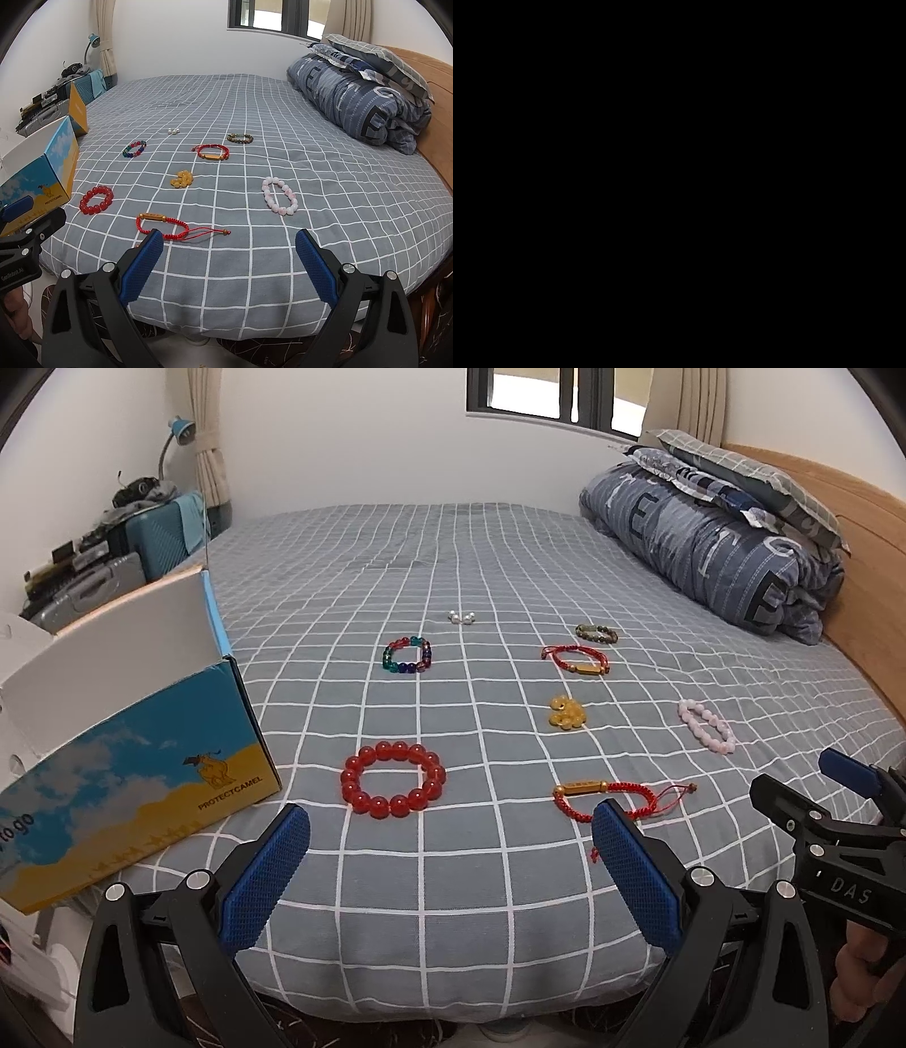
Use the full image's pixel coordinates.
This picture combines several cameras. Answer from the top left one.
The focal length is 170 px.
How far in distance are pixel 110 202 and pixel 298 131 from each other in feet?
1.696

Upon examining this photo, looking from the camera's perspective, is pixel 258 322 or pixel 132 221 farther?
pixel 132 221

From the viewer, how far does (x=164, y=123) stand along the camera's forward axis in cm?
51.8

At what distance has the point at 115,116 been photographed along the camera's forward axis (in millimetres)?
616

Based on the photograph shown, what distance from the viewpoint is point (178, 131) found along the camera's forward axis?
451 millimetres

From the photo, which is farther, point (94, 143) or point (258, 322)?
point (94, 143)

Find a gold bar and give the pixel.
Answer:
[153, 217]

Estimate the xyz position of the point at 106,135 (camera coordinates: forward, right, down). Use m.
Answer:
(0.443, -0.402, -0.159)

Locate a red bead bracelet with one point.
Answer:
(96, 200)

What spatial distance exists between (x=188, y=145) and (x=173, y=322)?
0.350 m

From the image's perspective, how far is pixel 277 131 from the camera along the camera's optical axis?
0.484m

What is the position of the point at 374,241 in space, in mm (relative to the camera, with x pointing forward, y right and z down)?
(193, 224, 90)

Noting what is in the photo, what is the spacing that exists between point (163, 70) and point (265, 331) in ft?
4.970

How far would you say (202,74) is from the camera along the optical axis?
1106 mm

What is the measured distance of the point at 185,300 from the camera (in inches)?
6.04

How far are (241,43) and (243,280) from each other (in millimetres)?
1346

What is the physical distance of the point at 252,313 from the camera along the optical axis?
14.8cm

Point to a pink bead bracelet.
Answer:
(279, 196)

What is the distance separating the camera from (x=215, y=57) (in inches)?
39.93

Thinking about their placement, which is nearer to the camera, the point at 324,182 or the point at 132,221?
the point at 132,221
